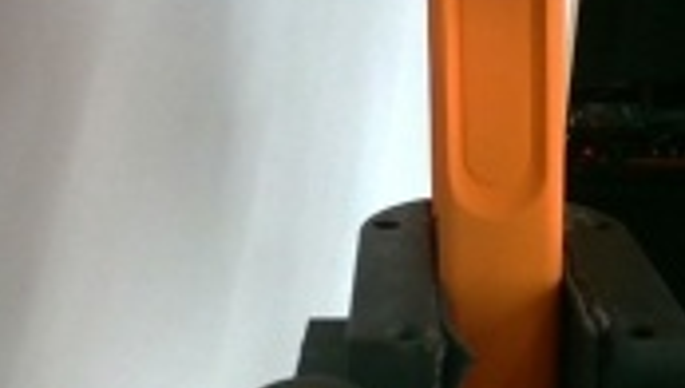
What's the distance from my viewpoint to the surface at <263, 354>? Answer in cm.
~22.5 centimetres.
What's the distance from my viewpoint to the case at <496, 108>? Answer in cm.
~8.0 centimetres.
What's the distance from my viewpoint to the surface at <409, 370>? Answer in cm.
~7.6 centimetres.
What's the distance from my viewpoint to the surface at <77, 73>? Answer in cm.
~16.7 centimetres.
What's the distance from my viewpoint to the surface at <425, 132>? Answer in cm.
~31.7 centimetres.
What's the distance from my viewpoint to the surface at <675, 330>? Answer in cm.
~7.5 centimetres.
